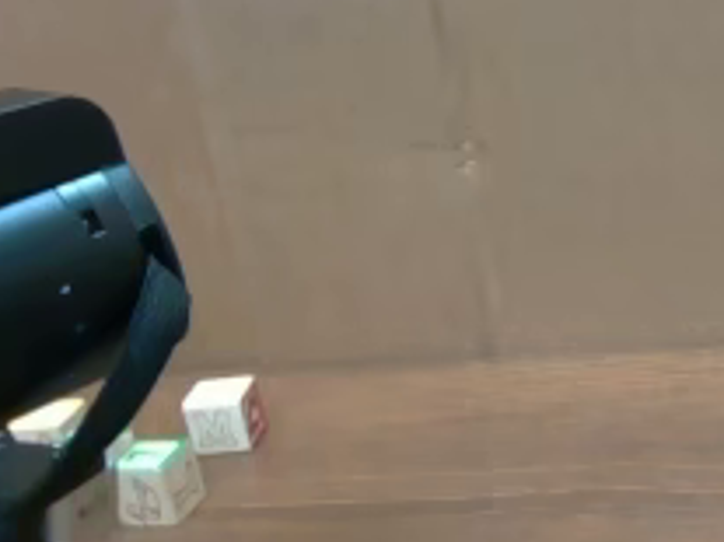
Along the camera's viewing axis, point (127, 540) is 53.8 cm out.
From the viewpoint, point (148, 414) is farther than point (337, 459) by approximately 10.1 cm.
The segment joining point (148, 414) and point (711, 281) has a length of 32.6 cm.
distance from point (127, 540) to point (337, 459) is roughly 10.5 cm
The camera is separated from point (417, 29) by 60.2 cm.
Point (711, 281) lies at roughly 59.6 cm from the camera.
